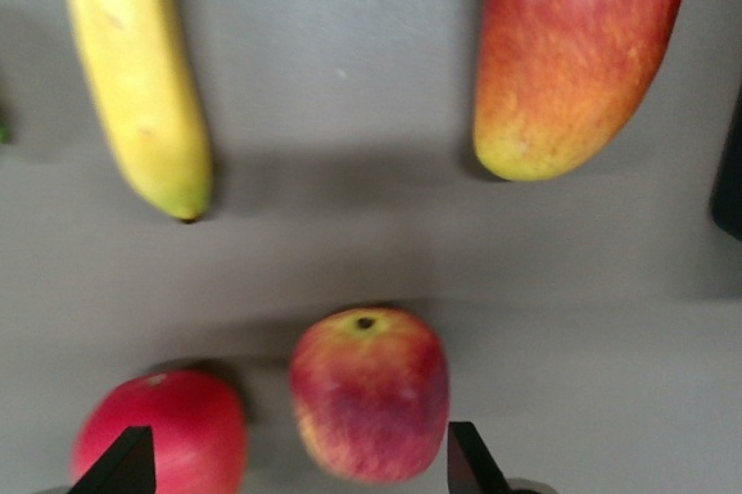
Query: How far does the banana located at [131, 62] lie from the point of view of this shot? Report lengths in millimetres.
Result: 178 mm, roughly.
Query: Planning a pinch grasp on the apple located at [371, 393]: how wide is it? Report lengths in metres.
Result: I'd say 0.067 m.
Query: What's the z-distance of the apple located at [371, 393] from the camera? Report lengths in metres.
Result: That's 0.196 m.
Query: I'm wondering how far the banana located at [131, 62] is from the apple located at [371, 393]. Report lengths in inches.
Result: Roughly 6.0 in in a straight line.
